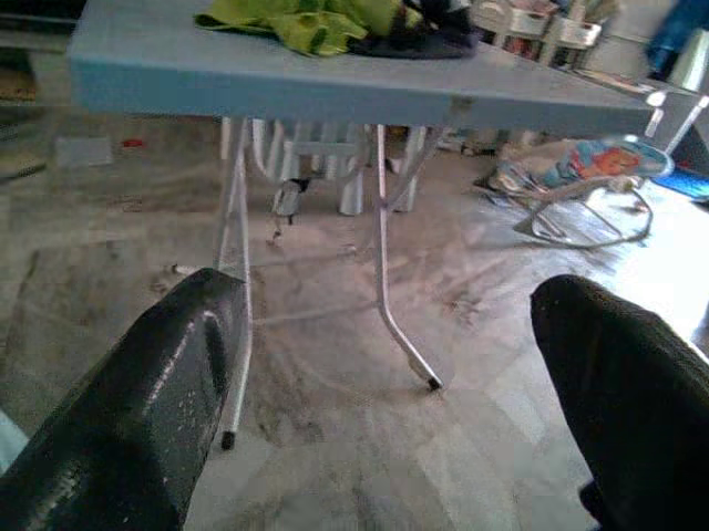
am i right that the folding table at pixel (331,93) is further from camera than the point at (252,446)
No.
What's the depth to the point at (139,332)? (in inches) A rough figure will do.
Estimated at 3 in.
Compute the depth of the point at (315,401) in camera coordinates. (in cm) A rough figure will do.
Roughly 102 cm from the viewpoint.
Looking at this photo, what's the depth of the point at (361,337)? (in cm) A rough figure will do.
That's 119 cm.
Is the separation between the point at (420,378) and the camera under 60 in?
Yes.
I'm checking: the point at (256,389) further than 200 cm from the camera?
No.
